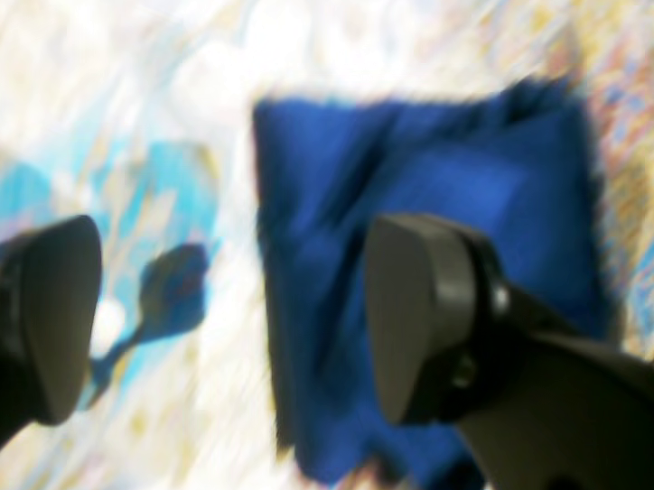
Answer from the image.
Input: How far back from the spot at (416, 339) is the spot at (348, 388) along the optical axis?
(1) 12 centimeters
(2) 8 centimeters
(3) 5 centimeters
(4) 20 centimeters
Output: (1)
Input: Estimate depth: the spot at (185, 447).
(1) 10 centimeters
(2) 3 centimeters
(3) 5 centimeters
(4) 20 centimeters
Output: (4)
Input: Which has the larger distance to the camera, the spot at (276, 278) or the spot at (534, 417)?
(1) the spot at (276, 278)
(2) the spot at (534, 417)
Output: (1)
Input: Measure how far the spot at (534, 417) and the spot at (133, 348) are from each other.
(1) 3 centimeters
(2) 1 centimeter
(3) 15 centimeters
(4) 7 centimeters
Output: (3)
Input: Compute the norm of the vector from the spot at (348, 388) to the spot at (185, 447).
(1) 7 centimeters
(2) 15 centimeters
(3) 11 centimeters
(4) 5 centimeters
Output: (1)
Input: I want to know how far the spot at (116, 317) is from the camera.
(1) 8 centimeters
(2) 17 centimeters
Output: (2)
